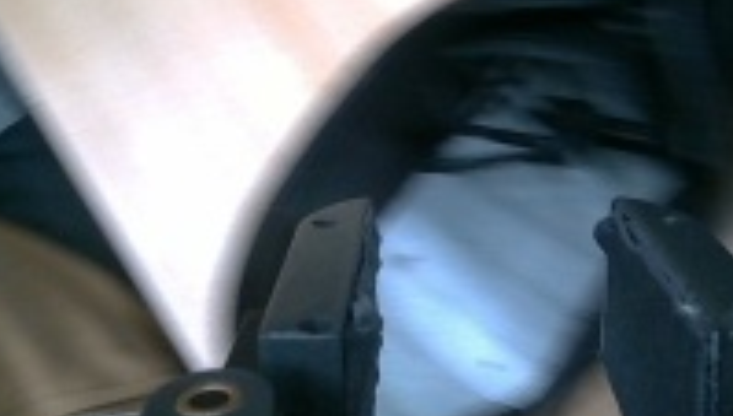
Q1. What depth would a depth sensor at the camera report for the spot at (20, 189)?
(A) 37 cm (B) 116 cm (C) 65 cm (D) 21 cm
A1. A

Q2. From the camera's point of view, which is nearer: the spot at (82, 303) or the spot at (709, 86)?
(A) the spot at (82, 303) (B) the spot at (709, 86)
A2. B

Q3. In this picture, how far from the camera is the spot at (130, 171)?
(A) 28 cm (B) 60 cm
A3. A

Q4. If you stretched a string from the spot at (278, 333) straight to the spot at (130, 171), how long would it be?
(A) 55 cm (B) 22 cm (C) 35 cm
A4. B

Q5. Give me the depth of the spot at (20, 369).
(A) 13 cm (B) 58 cm (C) 27 cm (D) 6 cm
A5. C

